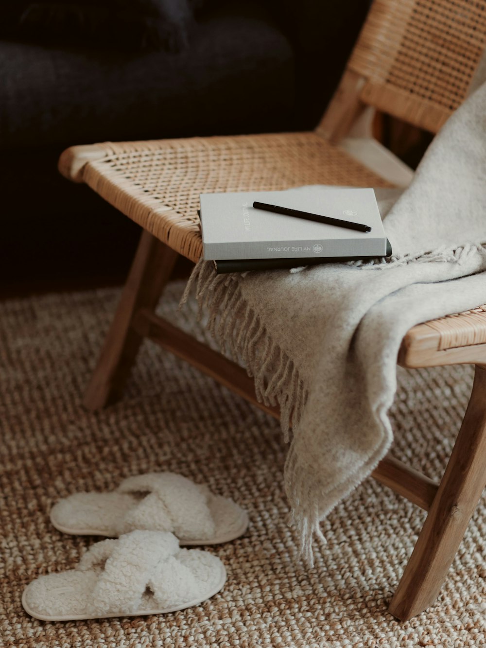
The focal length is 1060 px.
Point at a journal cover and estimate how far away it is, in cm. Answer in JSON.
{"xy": [291, 231], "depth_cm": 120.0}
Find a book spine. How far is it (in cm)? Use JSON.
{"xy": [295, 249], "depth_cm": 118.9}
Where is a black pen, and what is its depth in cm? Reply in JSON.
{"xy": [312, 216], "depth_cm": 122.1}
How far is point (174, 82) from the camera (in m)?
1.727
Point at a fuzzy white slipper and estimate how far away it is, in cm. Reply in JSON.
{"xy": [127, 581], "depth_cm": 126.3}
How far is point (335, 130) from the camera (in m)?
1.682
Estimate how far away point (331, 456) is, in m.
1.149
